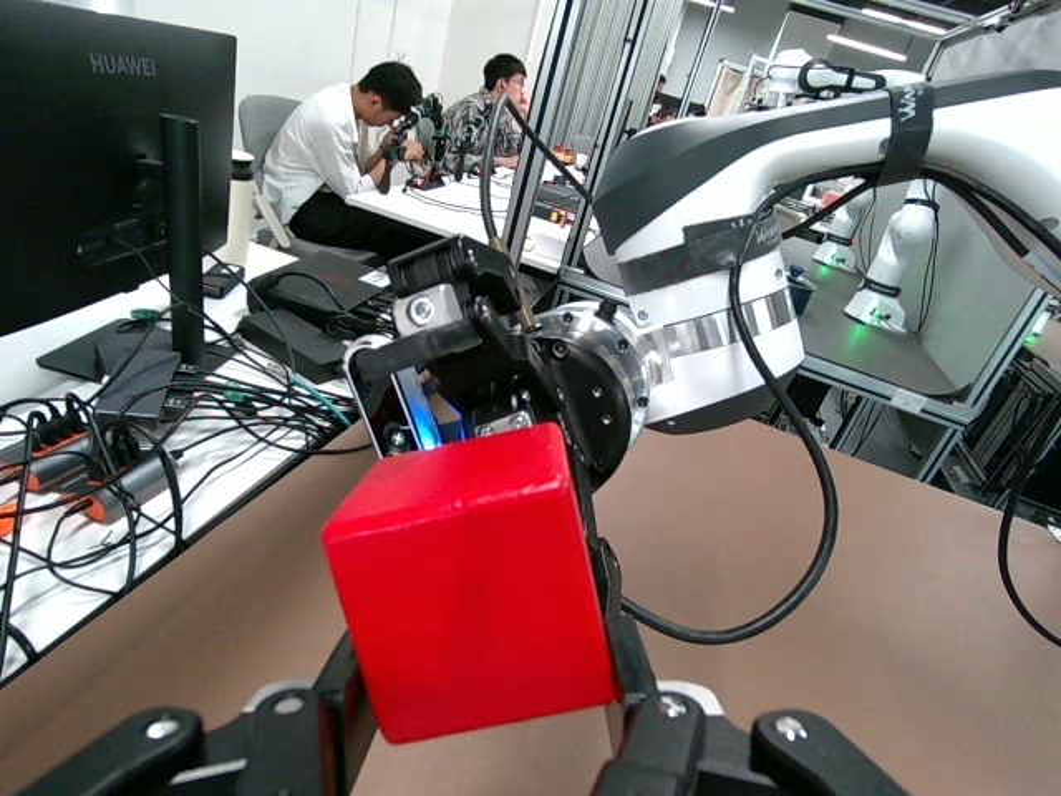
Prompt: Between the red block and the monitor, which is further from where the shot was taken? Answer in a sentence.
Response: Of the monitor and the red block, the one farther from the camera is the monitor.

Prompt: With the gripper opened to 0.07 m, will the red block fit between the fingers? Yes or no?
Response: yes

